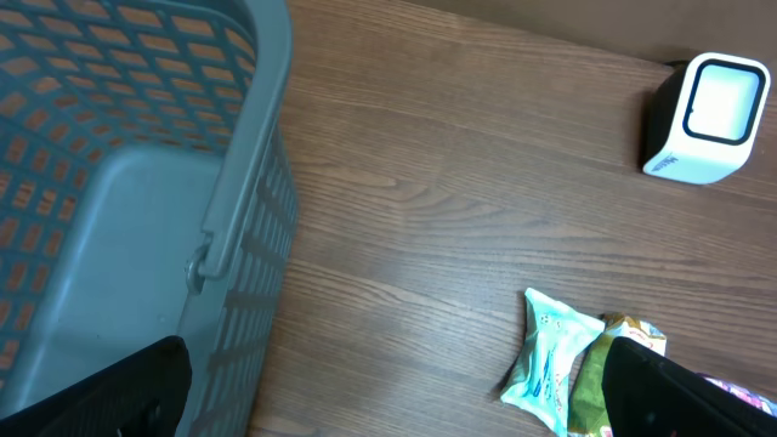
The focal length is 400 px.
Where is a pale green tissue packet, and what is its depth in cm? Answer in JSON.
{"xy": [562, 329], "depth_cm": 40.5}
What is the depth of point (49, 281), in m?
0.40
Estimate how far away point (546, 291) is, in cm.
44.5
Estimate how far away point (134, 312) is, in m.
0.41
